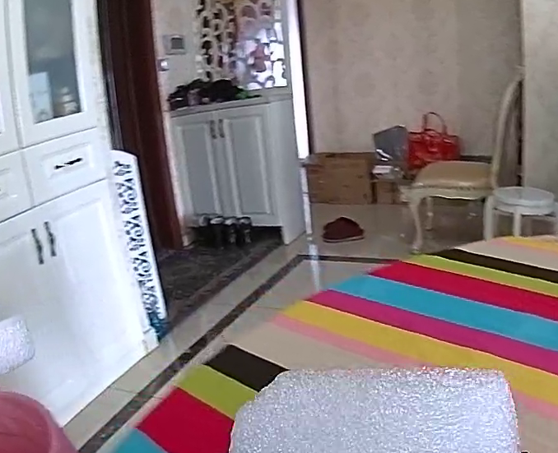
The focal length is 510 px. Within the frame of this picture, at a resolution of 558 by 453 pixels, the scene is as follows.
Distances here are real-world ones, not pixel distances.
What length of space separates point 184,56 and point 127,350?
90.00 inches

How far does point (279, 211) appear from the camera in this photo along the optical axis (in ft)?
10.993

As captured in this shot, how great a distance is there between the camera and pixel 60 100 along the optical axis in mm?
1742

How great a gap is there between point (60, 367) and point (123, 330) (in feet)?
1.219

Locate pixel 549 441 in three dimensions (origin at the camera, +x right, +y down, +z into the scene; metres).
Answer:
(0.212, 0.164, 0.333)

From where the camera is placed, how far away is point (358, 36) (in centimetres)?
406.8

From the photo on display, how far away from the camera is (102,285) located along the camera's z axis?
6.406 feet

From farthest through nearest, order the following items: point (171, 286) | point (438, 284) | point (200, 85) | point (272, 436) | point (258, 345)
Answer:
1. point (200, 85)
2. point (171, 286)
3. point (438, 284)
4. point (258, 345)
5. point (272, 436)

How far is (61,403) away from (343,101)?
11.065ft

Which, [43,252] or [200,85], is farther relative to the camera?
[200,85]

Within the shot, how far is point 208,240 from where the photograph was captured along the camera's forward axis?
3.616 meters

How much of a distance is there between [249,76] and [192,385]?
321.9 cm

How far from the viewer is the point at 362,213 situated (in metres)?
3.848

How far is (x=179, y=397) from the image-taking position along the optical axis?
18.75 inches

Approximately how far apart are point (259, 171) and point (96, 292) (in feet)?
5.317

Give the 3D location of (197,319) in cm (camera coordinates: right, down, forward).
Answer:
(-40.3, 44.2, 245.3)

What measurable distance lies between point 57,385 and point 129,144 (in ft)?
6.525

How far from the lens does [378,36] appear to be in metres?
3.984

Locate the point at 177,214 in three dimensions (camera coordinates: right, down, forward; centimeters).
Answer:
(-71.9, -10.4, 356.8)

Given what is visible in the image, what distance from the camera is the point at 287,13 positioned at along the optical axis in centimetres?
327.5

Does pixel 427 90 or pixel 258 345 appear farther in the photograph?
pixel 427 90

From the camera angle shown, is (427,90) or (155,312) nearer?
(155,312)

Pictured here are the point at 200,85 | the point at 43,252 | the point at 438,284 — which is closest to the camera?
the point at 438,284
